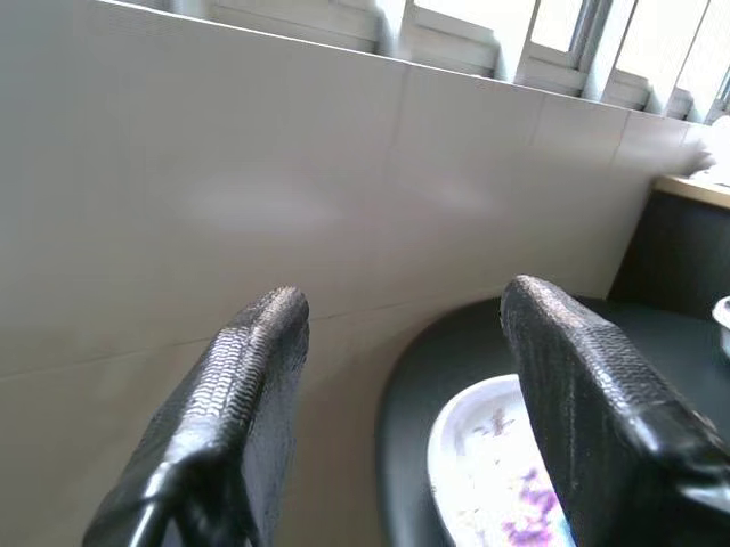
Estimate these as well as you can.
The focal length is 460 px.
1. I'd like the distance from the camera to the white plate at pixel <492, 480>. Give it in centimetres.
29.2
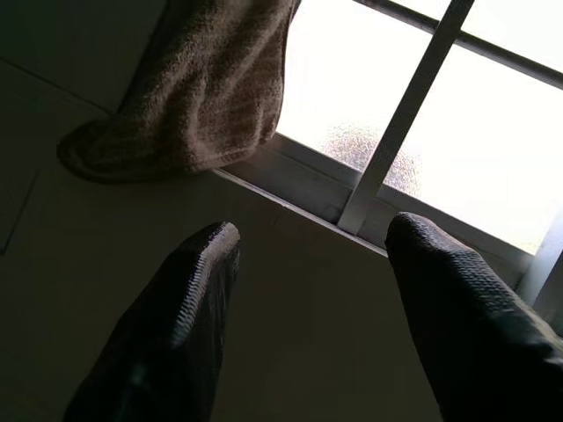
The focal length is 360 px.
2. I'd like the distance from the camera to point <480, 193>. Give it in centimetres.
34.9
